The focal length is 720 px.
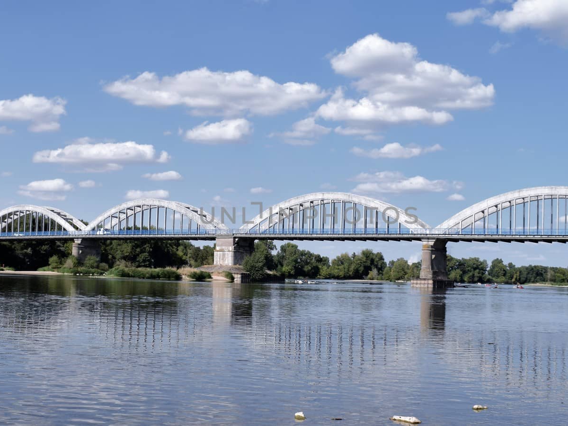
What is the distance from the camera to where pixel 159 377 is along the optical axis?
17308 millimetres

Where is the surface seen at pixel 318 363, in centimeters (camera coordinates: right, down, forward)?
(97, 425, 2026)

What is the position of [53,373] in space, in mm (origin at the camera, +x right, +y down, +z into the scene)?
(-5522, 3839, 17437)

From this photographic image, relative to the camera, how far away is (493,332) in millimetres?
31003

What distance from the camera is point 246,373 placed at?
1820cm

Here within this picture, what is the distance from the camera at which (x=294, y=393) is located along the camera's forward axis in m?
15.9

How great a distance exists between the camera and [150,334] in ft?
85.6

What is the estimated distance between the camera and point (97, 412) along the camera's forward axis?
13659 millimetres

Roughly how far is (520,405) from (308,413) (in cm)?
467

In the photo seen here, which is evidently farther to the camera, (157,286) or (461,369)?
(157,286)

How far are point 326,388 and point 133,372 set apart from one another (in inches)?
193

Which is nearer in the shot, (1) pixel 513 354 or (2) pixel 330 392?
(2) pixel 330 392

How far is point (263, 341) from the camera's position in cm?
2524

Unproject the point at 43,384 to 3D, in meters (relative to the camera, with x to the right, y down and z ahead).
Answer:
(-5.30, 3.78, 16.09)

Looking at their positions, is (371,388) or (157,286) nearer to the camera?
(371,388)

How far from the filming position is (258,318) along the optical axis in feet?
117

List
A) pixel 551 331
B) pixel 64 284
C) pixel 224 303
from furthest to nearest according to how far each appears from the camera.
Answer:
1. pixel 64 284
2. pixel 224 303
3. pixel 551 331

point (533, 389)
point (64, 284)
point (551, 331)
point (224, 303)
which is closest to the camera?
point (533, 389)

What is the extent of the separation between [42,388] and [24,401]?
123cm

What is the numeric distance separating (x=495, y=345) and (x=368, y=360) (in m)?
7.10

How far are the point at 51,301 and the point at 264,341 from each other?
77.2ft

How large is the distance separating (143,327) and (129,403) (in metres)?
14.6

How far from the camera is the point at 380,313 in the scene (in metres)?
43.9
